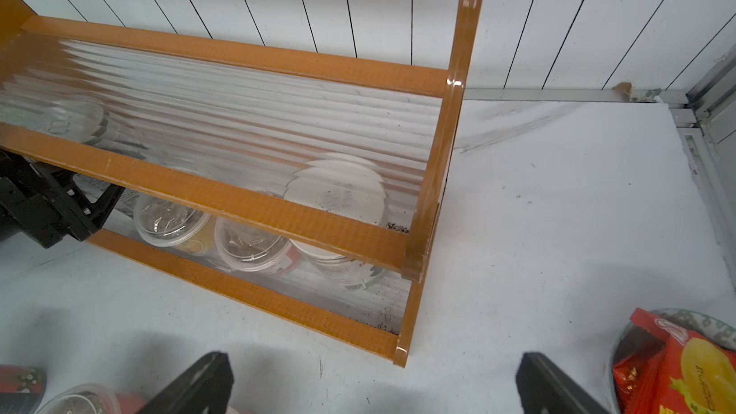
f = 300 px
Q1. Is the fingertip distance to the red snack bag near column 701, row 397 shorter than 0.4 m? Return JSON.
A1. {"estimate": true}

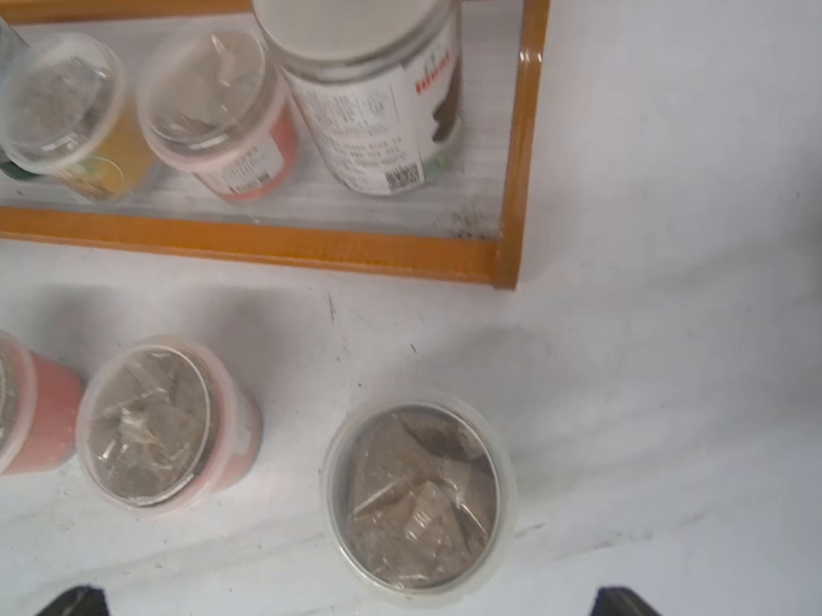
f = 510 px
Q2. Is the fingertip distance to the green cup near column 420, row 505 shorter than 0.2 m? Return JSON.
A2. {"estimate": true}

